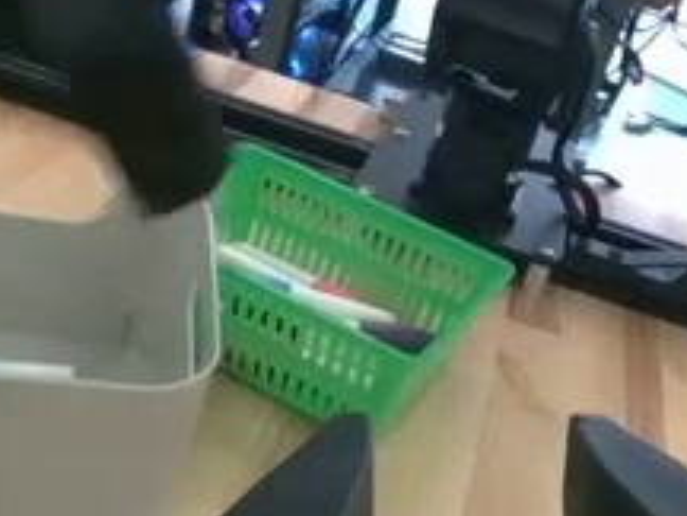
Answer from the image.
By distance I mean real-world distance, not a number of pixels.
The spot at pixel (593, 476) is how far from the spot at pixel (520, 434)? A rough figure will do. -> around 384 mm
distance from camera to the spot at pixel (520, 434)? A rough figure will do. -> around 468 mm
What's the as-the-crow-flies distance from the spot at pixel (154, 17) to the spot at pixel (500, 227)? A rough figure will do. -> around 390 mm
